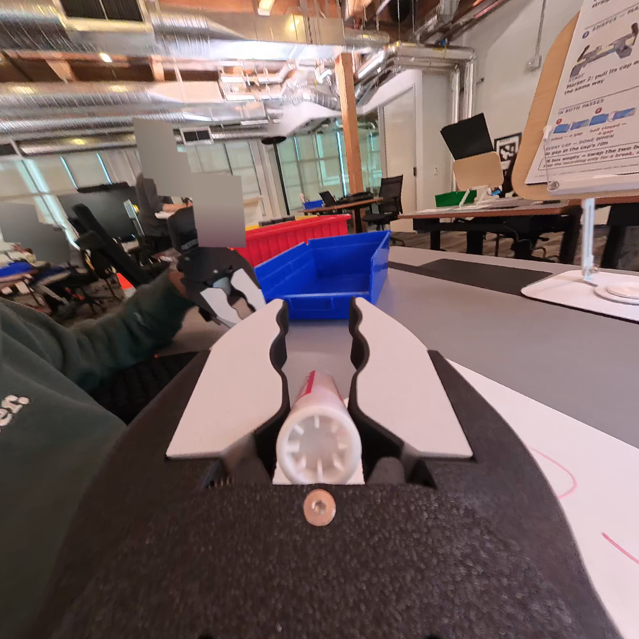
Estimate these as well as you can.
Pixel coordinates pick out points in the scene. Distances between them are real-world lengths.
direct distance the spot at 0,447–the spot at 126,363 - 25.1 cm.
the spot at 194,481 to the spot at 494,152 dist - 228.7 cm.
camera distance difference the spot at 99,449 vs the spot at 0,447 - 5.0 cm.
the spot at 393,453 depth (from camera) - 6.5 cm.
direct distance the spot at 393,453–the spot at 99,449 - 26.0 cm.
